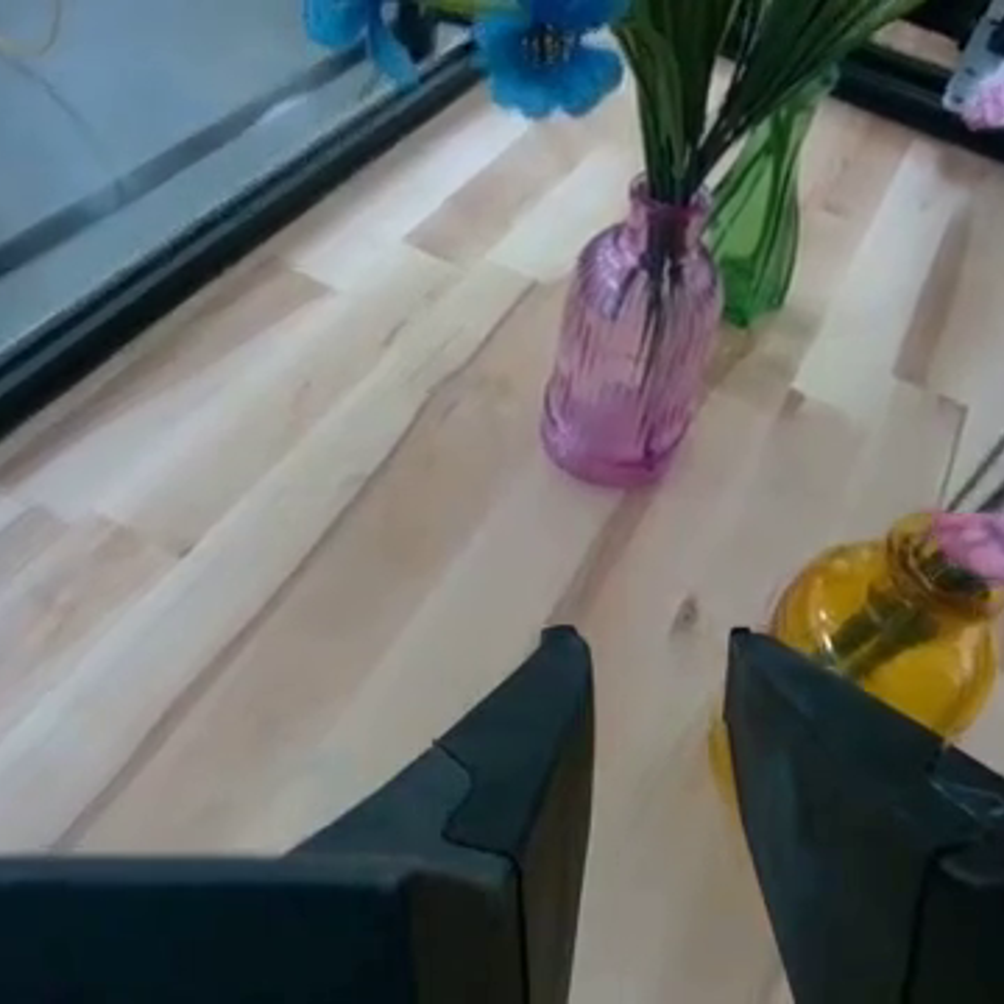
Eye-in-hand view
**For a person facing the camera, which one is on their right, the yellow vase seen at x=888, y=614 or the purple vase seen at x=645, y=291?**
the purple vase

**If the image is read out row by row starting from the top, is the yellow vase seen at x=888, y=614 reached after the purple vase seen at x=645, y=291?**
yes

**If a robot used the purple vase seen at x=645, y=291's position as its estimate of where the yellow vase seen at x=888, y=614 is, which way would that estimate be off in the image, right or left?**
left

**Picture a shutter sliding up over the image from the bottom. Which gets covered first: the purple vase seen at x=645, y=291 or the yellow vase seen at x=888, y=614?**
the yellow vase

